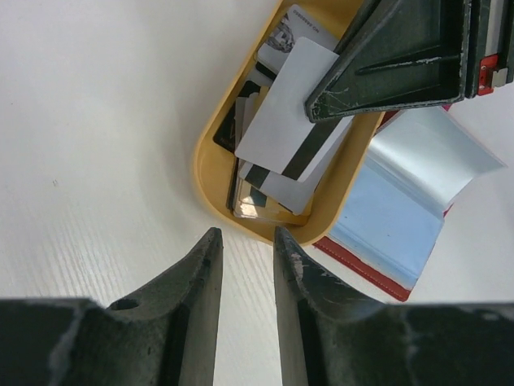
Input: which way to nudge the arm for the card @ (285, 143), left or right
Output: right
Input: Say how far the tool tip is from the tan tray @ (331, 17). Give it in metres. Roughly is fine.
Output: 0.21
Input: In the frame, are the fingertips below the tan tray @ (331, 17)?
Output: yes
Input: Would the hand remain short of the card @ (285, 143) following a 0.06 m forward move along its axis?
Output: yes
